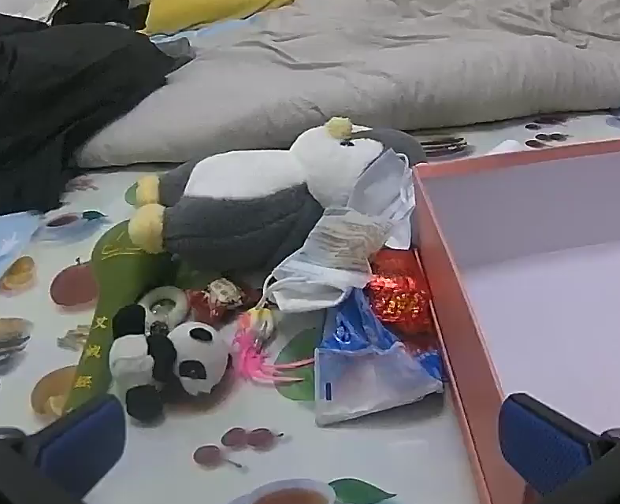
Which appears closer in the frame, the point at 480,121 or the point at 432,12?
the point at 480,121

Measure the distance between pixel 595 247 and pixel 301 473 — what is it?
38.2cm

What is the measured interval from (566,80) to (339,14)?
56.8 centimetres

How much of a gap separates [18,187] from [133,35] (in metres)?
0.440

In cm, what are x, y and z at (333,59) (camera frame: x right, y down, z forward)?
(4.1, -33.8, 99.0)

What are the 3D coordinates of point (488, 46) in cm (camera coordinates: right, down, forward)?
(27.9, -32.4, 84.9)

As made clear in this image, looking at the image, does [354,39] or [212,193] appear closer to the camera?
[212,193]

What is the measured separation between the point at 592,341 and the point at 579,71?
519mm

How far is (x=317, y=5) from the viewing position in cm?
125.8

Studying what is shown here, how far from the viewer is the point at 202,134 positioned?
0.850 m

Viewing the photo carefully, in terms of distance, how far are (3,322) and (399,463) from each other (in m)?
0.485

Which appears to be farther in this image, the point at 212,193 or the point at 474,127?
the point at 474,127

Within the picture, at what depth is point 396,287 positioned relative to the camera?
0.502 metres

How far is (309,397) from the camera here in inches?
18.48

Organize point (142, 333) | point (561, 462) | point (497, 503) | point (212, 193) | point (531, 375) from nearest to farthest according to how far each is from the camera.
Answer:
point (561, 462) → point (497, 503) → point (531, 375) → point (142, 333) → point (212, 193)

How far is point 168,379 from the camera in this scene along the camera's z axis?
0.483 m

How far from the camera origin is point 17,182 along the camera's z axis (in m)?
0.839

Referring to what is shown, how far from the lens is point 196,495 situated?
1.317 feet

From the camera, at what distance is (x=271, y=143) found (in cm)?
83.8

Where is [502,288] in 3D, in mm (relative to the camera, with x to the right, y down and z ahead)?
(185, 35, 541)

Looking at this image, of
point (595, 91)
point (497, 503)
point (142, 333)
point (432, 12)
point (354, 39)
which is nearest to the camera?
point (497, 503)

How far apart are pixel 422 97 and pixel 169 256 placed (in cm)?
42.3

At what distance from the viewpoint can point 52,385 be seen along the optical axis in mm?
522
